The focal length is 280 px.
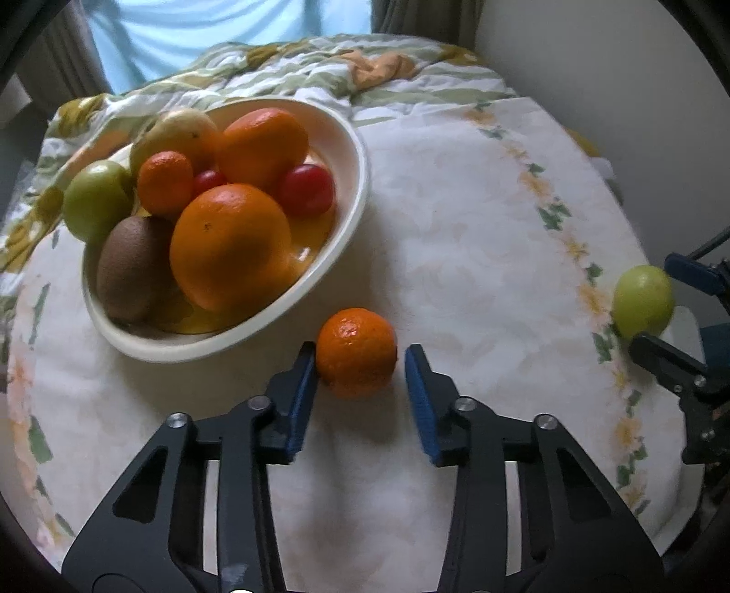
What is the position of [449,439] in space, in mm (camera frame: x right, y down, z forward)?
(24, 45, 67)

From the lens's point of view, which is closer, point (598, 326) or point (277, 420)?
point (277, 420)

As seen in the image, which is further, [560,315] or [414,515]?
[560,315]

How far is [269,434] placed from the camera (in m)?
0.068

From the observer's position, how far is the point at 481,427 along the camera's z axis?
6.5cm

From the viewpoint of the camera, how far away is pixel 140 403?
0.113 metres

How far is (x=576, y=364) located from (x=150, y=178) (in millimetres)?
254

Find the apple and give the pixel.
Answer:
(643, 301)

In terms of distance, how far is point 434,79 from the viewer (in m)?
0.589

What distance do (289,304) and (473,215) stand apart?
5.00 inches

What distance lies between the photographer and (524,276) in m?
0.149

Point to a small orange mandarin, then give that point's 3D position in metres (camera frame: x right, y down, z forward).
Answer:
(355, 352), at (-0.003, 0.026, 0.099)

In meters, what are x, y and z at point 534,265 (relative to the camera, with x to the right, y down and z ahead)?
(0.107, -0.009, 0.153)

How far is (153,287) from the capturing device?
115 mm

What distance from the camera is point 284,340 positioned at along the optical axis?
0.133m

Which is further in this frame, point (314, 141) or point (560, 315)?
point (314, 141)

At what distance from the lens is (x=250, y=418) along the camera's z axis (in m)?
0.069

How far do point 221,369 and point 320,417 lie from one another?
5.6cm

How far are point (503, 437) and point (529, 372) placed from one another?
7.7cm

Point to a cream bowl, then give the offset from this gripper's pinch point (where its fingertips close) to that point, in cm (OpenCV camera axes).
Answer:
[351, 215], offset (-0.5, -6.4, -0.7)
